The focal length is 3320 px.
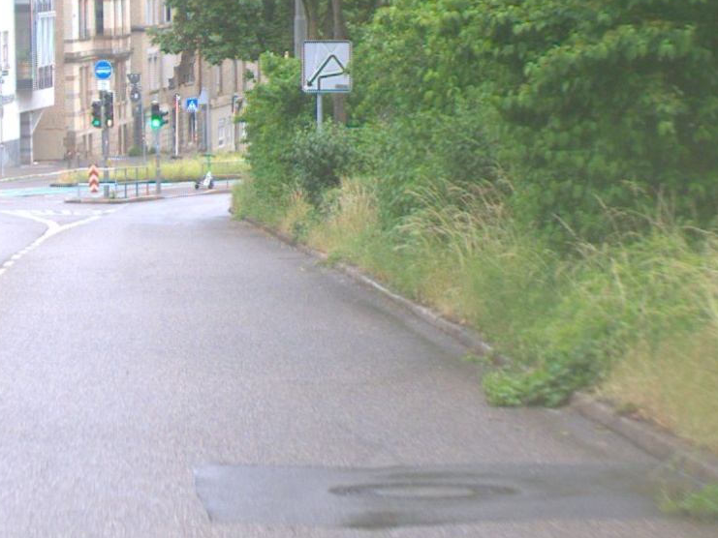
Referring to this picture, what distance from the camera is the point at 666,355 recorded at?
18270mm

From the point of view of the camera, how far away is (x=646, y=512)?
14103mm

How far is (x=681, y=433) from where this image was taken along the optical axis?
653 inches

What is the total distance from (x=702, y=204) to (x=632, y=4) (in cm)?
154

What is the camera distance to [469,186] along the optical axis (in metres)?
30.9

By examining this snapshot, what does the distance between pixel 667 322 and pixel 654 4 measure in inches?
179

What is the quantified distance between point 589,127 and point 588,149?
0.76ft

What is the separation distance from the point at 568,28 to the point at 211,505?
9.39 meters

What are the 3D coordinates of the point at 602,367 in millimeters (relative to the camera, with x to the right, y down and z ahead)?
(1429, 574, 19670)

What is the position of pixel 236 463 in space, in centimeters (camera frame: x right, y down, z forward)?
(-58, 93, 1586)

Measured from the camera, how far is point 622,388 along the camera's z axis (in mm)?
19178

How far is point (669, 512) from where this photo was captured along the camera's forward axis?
1378 cm

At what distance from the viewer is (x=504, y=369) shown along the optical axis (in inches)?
876

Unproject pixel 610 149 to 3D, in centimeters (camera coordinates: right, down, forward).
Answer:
(175, -83, 2324)

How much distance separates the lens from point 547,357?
2193cm

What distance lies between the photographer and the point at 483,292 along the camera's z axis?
28.0 m

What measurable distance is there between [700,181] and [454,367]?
82.8 inches
